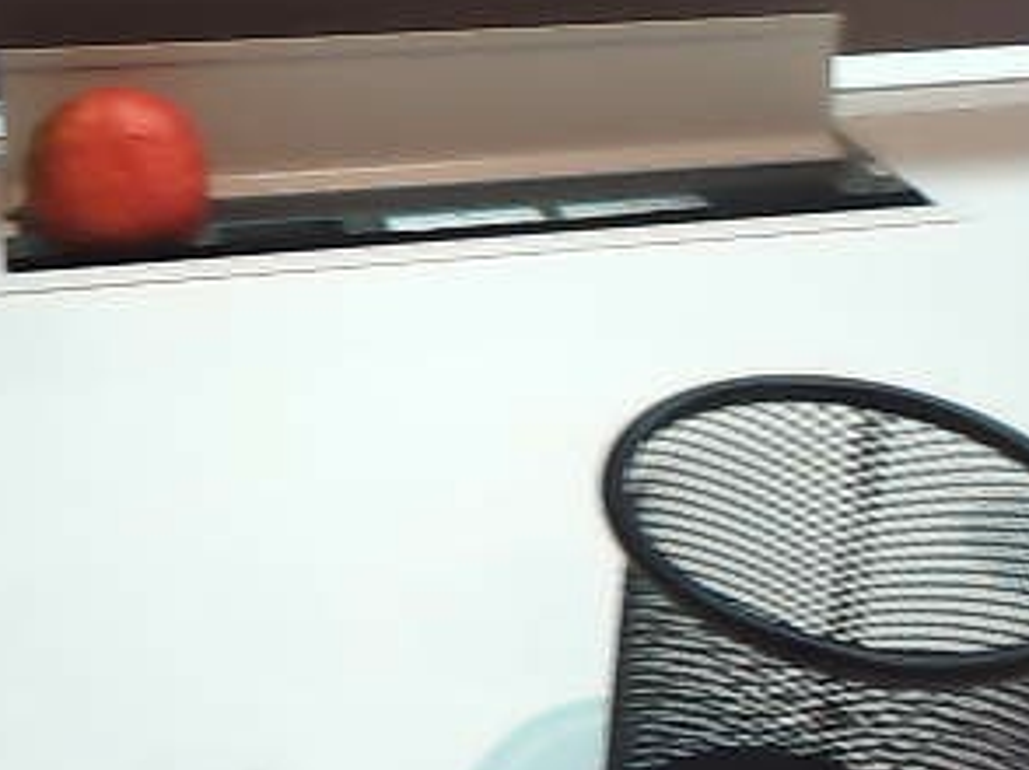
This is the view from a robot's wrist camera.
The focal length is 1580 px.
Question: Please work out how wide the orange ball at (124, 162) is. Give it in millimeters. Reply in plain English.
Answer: The width of the orange ball at (124, 162) is 68 mm.

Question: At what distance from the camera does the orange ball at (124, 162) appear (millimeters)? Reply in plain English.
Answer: The orange ball at (124, 162) appears at a camera distance of 588 mm.

